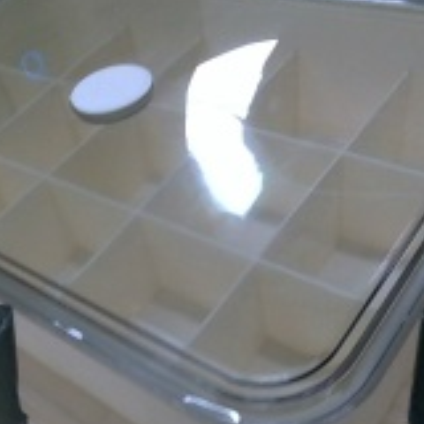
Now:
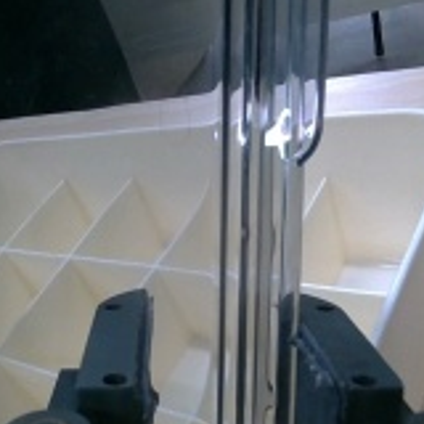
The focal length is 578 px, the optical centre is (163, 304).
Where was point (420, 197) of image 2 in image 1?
out of view
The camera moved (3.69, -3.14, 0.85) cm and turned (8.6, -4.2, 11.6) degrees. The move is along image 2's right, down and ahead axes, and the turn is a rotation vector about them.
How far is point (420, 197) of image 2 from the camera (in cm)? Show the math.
Match in image 1: out of view, so can't triangulate
Depth by eye ≈ 22.8 cm
